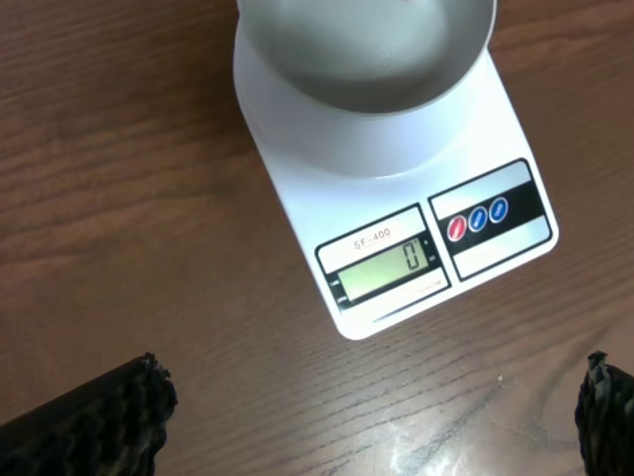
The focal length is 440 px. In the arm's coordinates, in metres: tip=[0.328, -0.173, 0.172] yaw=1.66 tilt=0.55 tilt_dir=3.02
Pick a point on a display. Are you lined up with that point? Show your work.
Display: pixel (378, 269)
Going straight down, the gripper lands at: (339, 314)
Error right in the image ≈ 0.022 m
Error up in the image ≈ 0.026 m
Image right, in the arm's axes = (cos(yaw), sin(yaw)) = (cos(1.66), sin(1.66)) = (-0.089, 0.996)
Image up, in the arm's axes = (-sin(yaw), cos(yaw)) = (-0.996, -0.089)
Move = error right × image right + error up × image up = 0.022 × (-0.089, 0.996) + 0.026 × (-0.996, -0.089) = (-0.028, 0.020) m
New position = tip + move = (0.328, -0.173) + (-0.028, 0.020) = (0.300, -0.153) m
Length of the move = √((-0.028)² + 0.020²) = 0.034 m
Lined up (within 0.02 m)? 0.034 ≥ 0.02, so no
